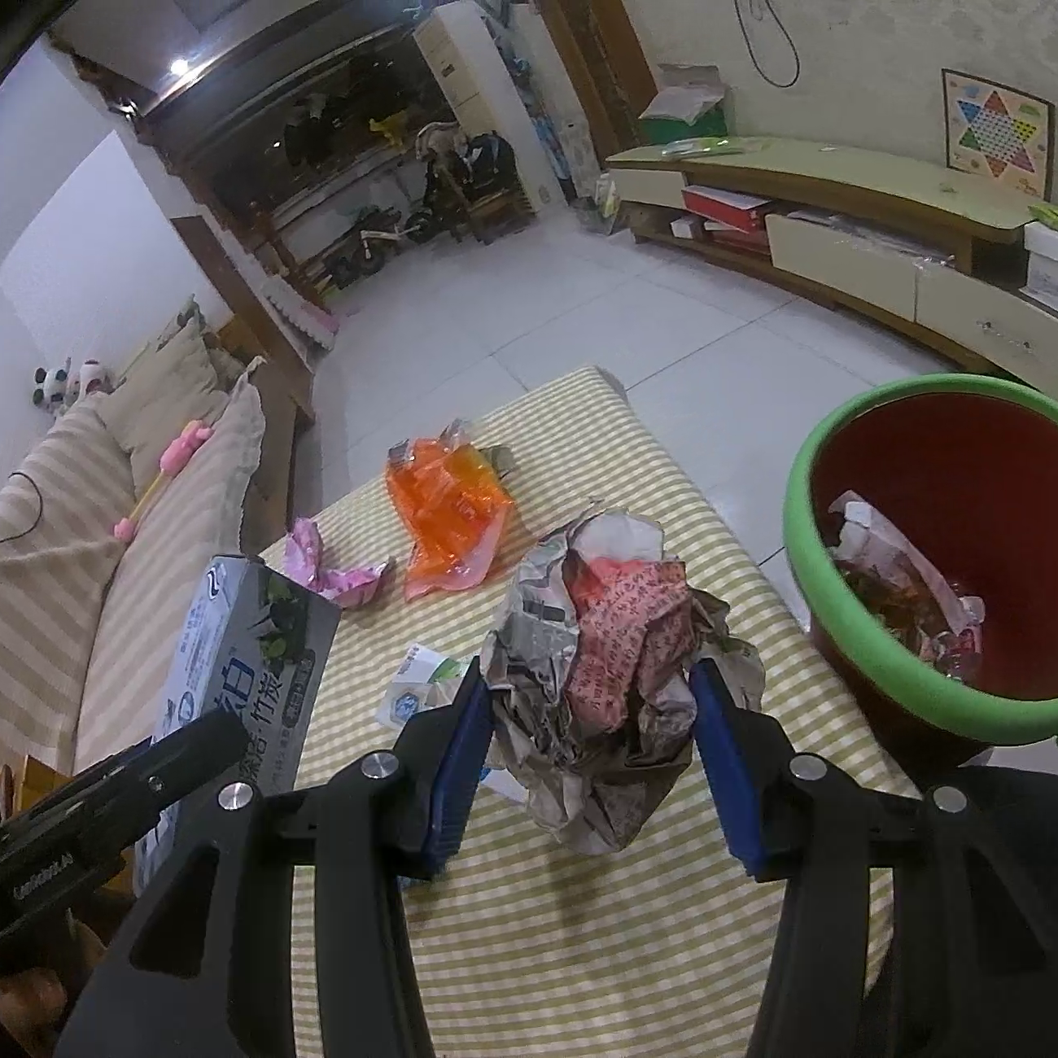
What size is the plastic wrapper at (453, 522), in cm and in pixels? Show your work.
Real size ≈ 10.7 cm
Edges: (439, 437), (465, 589)
Size in pixels = √((465 − 439)² + (589 − 437)²) = 154 px
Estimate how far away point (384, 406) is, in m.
1.62
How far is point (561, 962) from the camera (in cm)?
17.4
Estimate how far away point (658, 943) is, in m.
0.17
